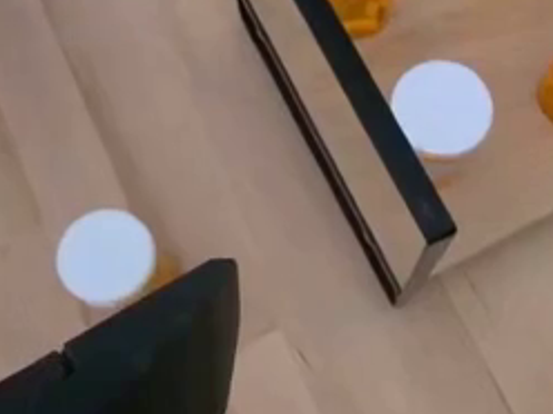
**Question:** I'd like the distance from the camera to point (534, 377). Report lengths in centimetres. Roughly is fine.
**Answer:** 39 cm

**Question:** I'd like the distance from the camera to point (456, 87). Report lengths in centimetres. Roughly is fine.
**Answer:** 31 cm

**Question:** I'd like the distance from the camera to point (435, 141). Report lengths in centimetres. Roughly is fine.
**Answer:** 31 cm

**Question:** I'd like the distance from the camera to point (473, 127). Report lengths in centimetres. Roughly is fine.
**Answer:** 31 cm

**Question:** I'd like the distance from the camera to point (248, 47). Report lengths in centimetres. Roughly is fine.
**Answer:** 45 cm

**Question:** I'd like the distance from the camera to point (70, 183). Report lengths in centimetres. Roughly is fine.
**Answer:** 44 cm

